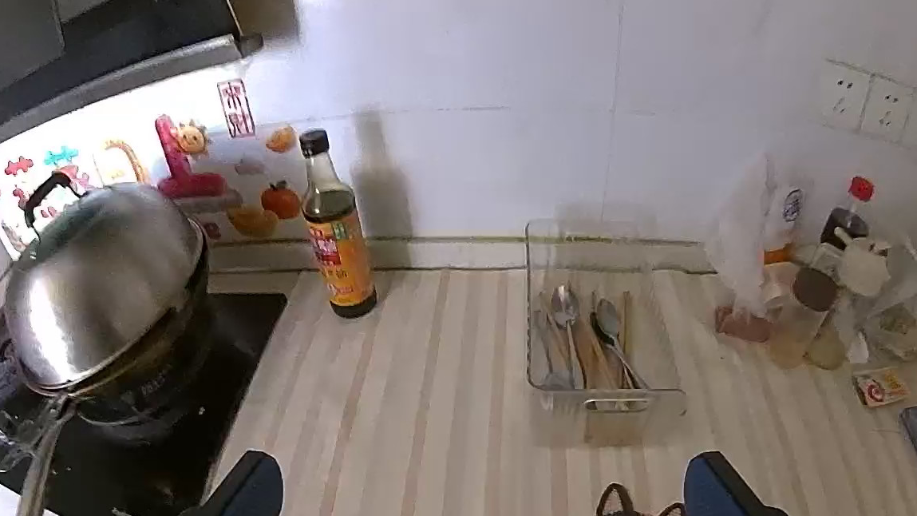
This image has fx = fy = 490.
(1) Pulling the steel-lidded pot at (102,289) toward the side edge of the photo it's farthest from: left or right?
Solution: right
(2) If a spotlight crossed the photo starting at the right edge, would it light the steel-lidded pot at (102,289) before or after lighting the centre?
Solution: after
